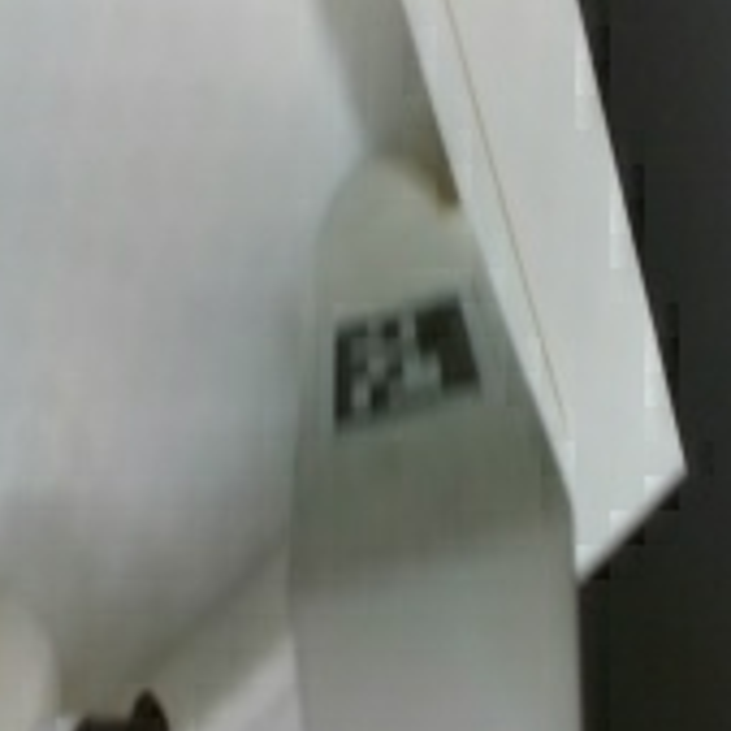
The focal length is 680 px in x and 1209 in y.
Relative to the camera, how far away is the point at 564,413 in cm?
13.9

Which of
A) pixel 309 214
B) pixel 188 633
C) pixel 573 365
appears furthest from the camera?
pixel 188 633

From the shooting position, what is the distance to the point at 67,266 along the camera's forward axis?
0.521 ft

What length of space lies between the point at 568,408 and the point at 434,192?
3.8cm

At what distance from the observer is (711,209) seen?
0.532ft

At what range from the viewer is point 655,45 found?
0.504 ft

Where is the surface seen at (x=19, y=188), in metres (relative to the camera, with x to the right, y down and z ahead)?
(-0.075, -0.022, 0.155)

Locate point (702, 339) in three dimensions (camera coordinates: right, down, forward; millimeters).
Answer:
(86, -4, 169)

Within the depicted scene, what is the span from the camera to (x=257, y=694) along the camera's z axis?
154mm

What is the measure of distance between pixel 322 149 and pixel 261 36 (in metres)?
0.02

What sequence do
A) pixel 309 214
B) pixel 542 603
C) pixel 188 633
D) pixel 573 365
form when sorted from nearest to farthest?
pixel 542 603 → pixel 573 365 → pixel 309 214 → pixel 188 633

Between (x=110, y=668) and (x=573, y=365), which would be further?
(x=110, y=668)

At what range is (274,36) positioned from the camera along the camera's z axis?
0.15 m

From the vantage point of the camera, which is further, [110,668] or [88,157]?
[110,668]

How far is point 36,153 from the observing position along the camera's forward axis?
0.15 meters

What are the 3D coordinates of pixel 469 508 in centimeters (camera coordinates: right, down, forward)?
(1.1, 0.9, 7.4)

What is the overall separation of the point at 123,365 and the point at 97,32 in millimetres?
42

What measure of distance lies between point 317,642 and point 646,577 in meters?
0.14

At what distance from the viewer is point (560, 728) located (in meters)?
0.08

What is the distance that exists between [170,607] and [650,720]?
136mm

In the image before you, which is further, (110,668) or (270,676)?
(110,668)

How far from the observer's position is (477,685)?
0.07 metres

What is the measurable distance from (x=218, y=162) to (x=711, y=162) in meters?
0.12
